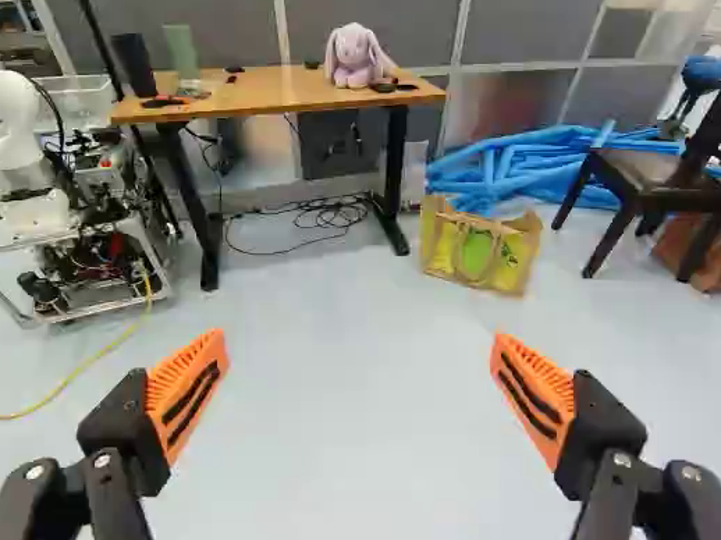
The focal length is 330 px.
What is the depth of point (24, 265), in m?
1.520
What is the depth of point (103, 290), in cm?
128.7
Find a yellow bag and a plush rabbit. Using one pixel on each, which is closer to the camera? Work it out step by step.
Yellow bag: pixel (482, 249), depth: about 138.8 cm
Plush rabbit: pixel (357, 57), depth: about 113.1 cm
Depths: 113.1 < 138.8
Answer: plush rabbit
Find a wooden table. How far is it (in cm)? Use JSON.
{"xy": [274, 91], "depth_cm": 115.1}
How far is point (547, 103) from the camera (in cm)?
203.6
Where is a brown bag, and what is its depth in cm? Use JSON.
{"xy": [716, 249], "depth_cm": 137.0}
